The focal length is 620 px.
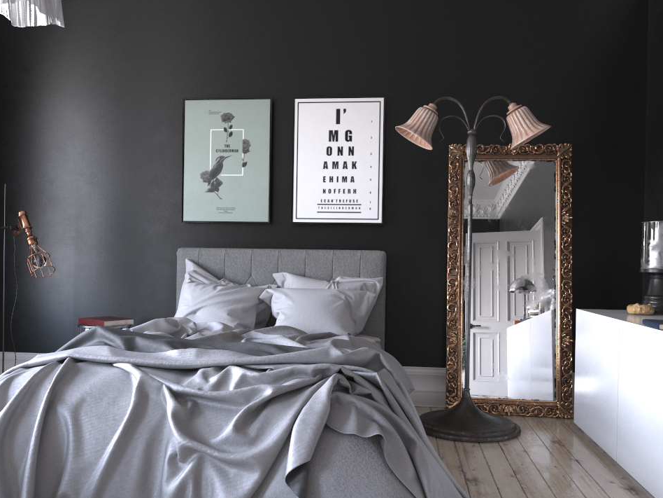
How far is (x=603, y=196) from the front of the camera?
5.07 m

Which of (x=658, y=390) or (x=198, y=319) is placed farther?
(x=198, y=319)

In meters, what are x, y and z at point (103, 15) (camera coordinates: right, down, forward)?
(-2.03, -2.08, 5.60)

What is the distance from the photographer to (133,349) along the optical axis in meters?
3.24

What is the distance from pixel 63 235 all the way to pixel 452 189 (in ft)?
11.4

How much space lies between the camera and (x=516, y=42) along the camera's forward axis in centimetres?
518

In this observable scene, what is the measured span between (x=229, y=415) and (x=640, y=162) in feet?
13.3

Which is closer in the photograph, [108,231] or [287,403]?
[287,403]

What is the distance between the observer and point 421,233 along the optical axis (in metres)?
5.23

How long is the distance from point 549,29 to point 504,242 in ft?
5.88

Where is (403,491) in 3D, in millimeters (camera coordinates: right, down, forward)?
(282, 952, 2411)

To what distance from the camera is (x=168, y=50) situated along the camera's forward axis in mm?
5522

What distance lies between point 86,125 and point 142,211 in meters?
0.93

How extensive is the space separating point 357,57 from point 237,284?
2.17 meters

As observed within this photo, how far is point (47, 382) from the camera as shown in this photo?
9.30ft

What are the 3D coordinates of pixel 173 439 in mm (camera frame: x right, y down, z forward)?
(-662, 795, 2569)

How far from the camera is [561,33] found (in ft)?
16.8

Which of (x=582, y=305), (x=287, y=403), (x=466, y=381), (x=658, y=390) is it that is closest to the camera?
(x=287, y=403)

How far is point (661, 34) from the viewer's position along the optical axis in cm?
478

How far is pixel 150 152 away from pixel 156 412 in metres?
3.37

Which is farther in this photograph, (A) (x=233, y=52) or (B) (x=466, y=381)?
(A) (x=233, y=52)

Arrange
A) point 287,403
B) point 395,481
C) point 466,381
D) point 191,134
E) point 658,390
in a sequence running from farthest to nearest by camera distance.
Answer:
point 191,134 > point 466,381 > point 658,390 > point 287,403 > point 395,481

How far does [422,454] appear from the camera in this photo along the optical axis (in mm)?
2572
